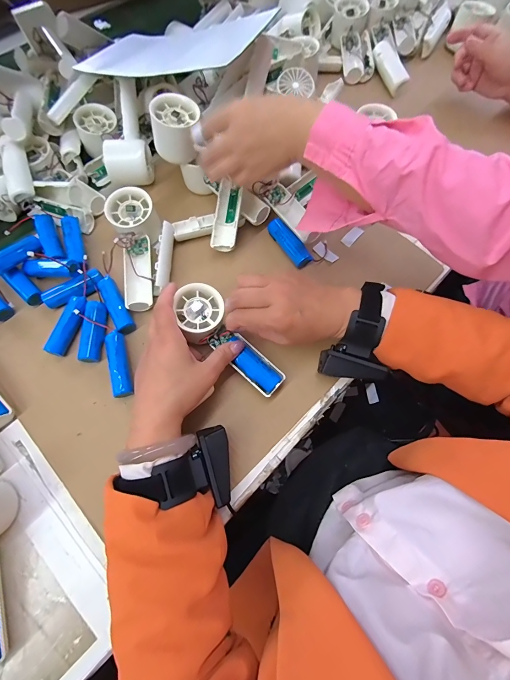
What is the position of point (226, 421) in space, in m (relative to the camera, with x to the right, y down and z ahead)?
(-0.031, 0.091, 0.357)

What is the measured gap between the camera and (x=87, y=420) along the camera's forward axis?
35.6cm

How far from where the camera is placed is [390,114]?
451 millimetres

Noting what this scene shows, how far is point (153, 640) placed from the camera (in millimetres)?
225

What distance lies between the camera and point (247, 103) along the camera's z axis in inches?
12.44

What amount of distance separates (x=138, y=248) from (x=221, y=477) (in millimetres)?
295

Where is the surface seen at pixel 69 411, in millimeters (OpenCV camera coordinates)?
(-207, 80, 359)

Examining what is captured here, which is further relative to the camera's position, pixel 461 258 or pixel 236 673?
pixel 461 258

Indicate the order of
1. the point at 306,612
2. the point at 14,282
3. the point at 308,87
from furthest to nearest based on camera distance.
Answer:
the point at 308,87
the point at 14,282
the point at 306,612

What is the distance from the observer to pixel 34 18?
489 mm

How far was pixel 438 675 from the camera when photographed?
0.181m

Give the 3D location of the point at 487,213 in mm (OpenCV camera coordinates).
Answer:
(189, -103, 261)

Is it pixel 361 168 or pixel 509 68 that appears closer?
pixel 361 168

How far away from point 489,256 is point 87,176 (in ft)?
1.704

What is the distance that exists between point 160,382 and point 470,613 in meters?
0.271

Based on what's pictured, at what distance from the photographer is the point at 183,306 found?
0.355 metres

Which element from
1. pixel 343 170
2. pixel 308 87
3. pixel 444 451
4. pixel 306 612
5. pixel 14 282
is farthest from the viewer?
pixel 308 87

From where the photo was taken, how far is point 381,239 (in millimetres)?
439

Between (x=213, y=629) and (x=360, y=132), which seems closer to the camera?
(x=213, y=629)

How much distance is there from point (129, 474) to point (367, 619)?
20.2cm

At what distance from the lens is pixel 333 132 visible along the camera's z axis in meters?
0.296

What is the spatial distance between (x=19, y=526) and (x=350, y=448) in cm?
37.8

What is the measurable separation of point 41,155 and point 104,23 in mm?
419
